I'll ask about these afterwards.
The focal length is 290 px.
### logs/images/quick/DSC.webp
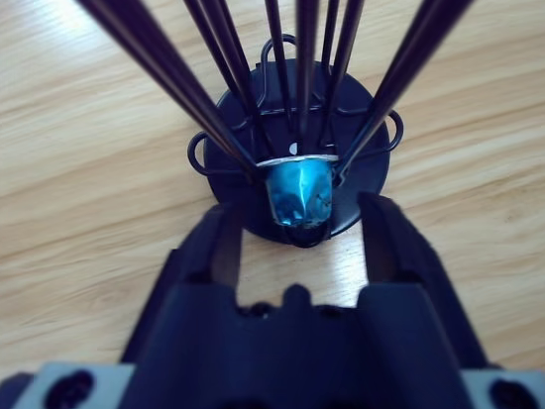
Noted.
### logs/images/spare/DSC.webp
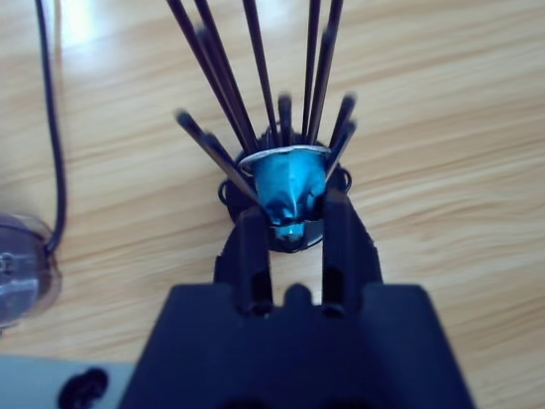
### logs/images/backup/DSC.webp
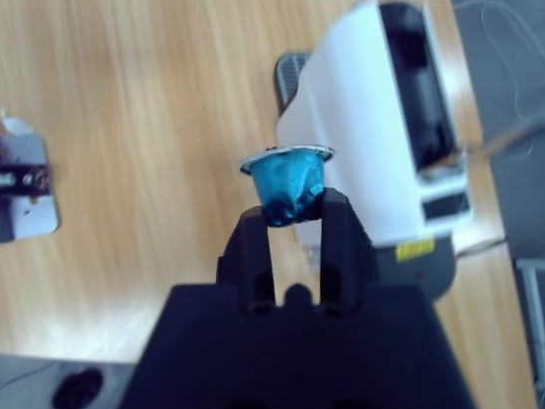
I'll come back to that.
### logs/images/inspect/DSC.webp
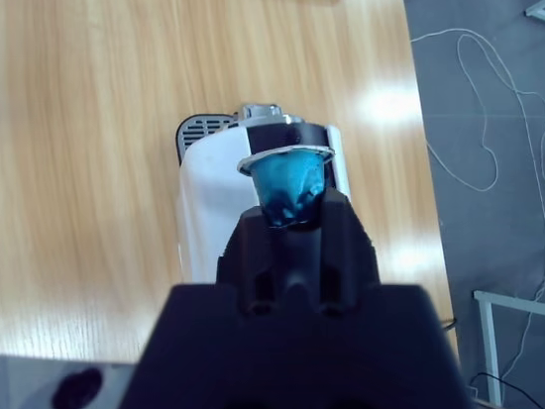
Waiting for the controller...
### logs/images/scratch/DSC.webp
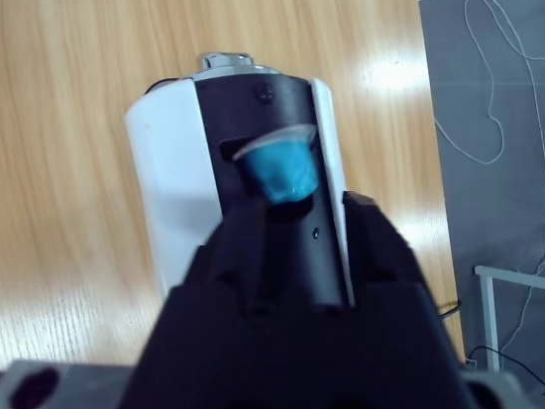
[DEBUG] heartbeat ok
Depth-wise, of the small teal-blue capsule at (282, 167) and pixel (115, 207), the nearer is the small teal-blue capsule at (282, 167).
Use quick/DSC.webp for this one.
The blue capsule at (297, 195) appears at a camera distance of 132mm.
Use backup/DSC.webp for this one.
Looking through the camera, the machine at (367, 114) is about 240mm away.
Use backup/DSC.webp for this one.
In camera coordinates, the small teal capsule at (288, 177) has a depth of 109mm.
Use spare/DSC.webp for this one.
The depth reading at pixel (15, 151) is 297mm.
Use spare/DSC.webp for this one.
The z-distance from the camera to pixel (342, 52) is 288mm.
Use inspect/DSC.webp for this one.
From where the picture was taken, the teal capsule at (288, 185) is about 102mm away.
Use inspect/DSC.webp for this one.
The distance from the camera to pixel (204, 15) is 377mm.
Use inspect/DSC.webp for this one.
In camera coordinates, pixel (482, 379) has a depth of 1483mm.
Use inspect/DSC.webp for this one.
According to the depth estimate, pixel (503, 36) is 1828mm from the camera.
